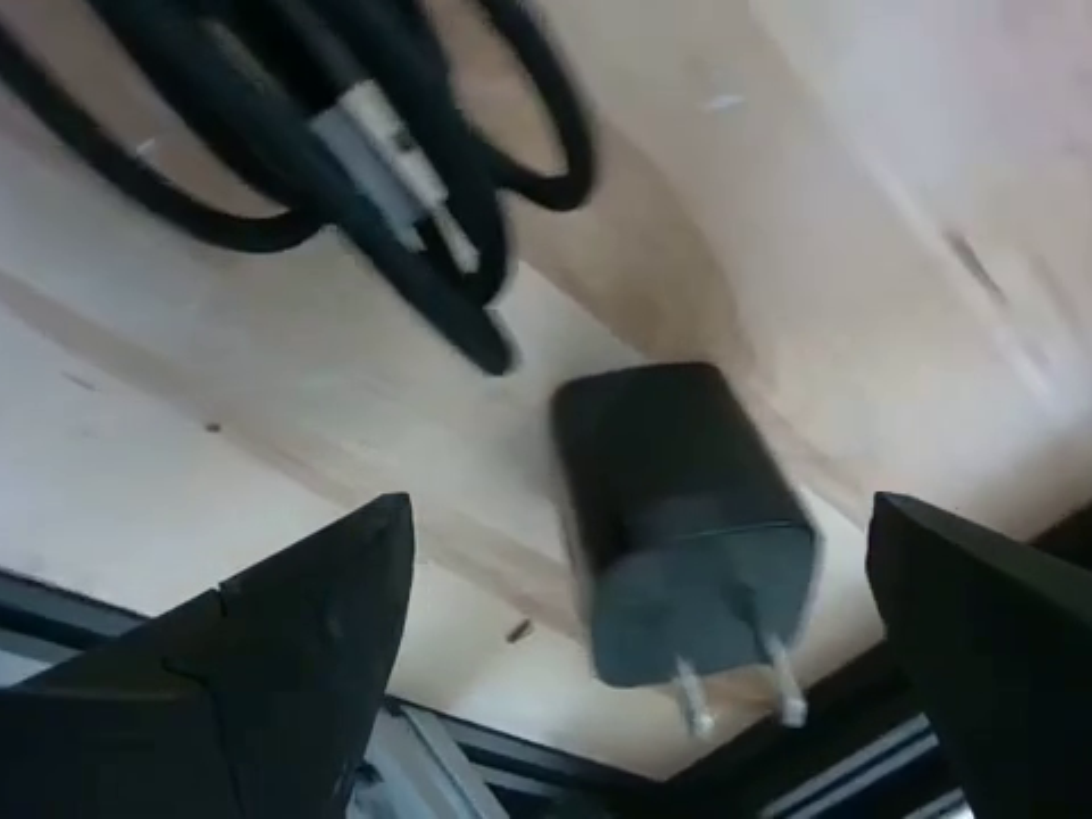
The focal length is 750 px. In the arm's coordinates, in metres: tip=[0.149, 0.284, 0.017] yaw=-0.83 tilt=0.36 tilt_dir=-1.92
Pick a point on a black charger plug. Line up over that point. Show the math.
Black charger plug: at (676, 547)
Where the gripper would land: (660, 533)
Error right in the image ~ -0.001 m
Error up in the image ~ 0.011 m
Image right, in the arm's axes = (cos(yaw), sin(yaw)) = (cos(-0.83), sin(-0.83)) = (0.675, -0.738)
Image up, in the arm's axes = (-sin(yaw), cos(yaw)) = (0.738, 0.675)
Move = error right * image right + error up * image up = -0.001 * (0.675, -0.738) + 0.011 * (0.738, 0.675) = (0.007, 0.008) m
Target = tip + move = (0.149, 0.284) + (0.007, 0.008) = (0.156, 0.292) m
Length of the move = sqrt(0.007**2 + 0.008**2) = 0.011 m
Lined up before the move (within 0.02 m)? 0.011 < 0.02, so yes
